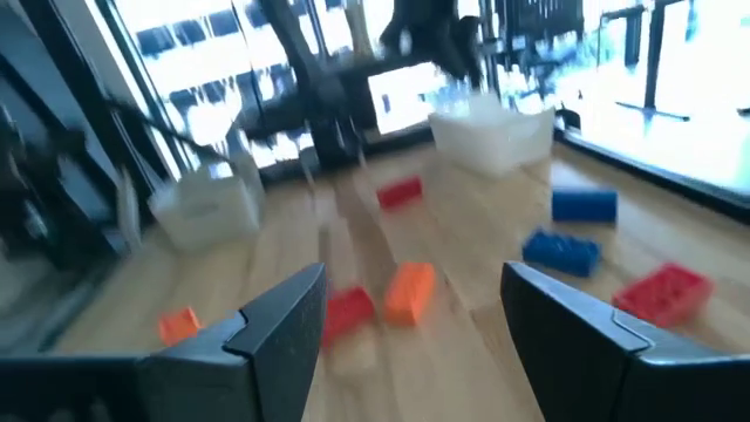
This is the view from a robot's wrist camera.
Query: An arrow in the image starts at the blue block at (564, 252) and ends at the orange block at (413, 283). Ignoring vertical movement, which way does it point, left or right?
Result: Left.
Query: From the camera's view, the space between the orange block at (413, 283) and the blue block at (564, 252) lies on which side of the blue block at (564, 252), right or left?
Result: Left.
